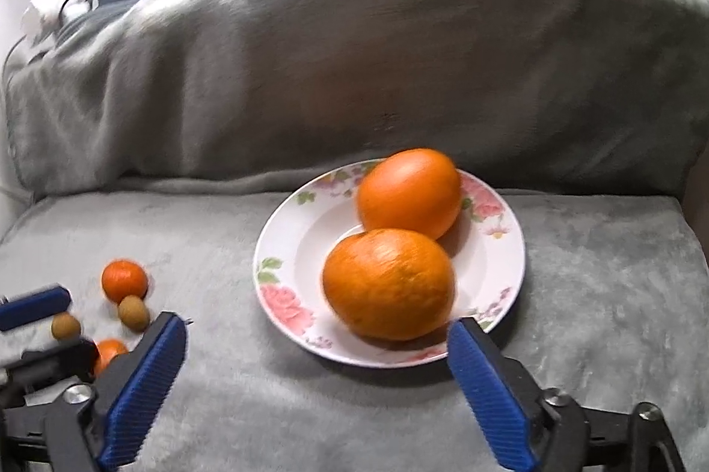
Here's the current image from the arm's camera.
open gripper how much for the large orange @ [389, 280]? 67 millimetres
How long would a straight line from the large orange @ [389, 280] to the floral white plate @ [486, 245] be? 105 millimetres
